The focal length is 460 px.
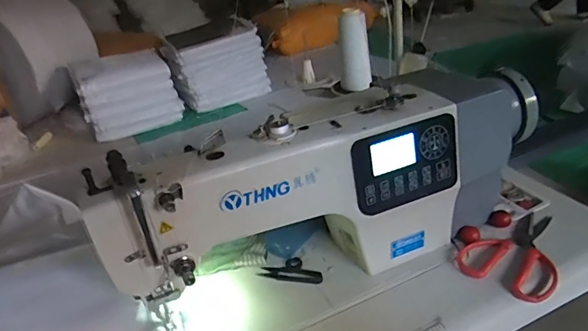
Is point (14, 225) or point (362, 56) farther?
point (14, 225)

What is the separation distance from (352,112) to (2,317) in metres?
0.51

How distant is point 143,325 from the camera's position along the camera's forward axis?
2.015ft

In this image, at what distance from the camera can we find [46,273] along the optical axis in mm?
648

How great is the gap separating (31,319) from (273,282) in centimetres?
31.7

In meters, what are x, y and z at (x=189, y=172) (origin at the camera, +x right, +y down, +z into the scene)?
(-0.116, 0.007, 0.514)

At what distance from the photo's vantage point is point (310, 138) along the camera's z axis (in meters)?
0.56

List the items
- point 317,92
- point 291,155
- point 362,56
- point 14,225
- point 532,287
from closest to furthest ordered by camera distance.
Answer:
point 291,155 → point 532,287 → point 362,56 → point 317,92 → point 14,225

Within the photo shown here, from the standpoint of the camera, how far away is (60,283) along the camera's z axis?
0.64m

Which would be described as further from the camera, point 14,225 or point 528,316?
point 14,225

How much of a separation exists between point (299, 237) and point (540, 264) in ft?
1.13

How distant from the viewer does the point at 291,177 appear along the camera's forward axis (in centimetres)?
54.8

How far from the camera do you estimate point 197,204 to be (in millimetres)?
509

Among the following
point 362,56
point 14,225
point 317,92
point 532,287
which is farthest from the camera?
point 14,225

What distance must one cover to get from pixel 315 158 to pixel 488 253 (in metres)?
0.31

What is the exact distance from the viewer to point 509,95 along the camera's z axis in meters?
0.65

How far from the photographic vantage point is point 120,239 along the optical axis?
0.49 metres

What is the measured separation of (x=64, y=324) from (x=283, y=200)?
323 millimetres

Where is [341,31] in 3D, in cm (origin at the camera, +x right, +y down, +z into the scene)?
(10.2, -28.8, 100.0)

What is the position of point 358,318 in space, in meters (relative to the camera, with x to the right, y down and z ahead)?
(0.082, 0.195, 0.592)

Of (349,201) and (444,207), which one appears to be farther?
(444,207)

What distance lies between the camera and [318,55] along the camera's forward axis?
187.5 cm

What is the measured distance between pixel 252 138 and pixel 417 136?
20.8 centimetres
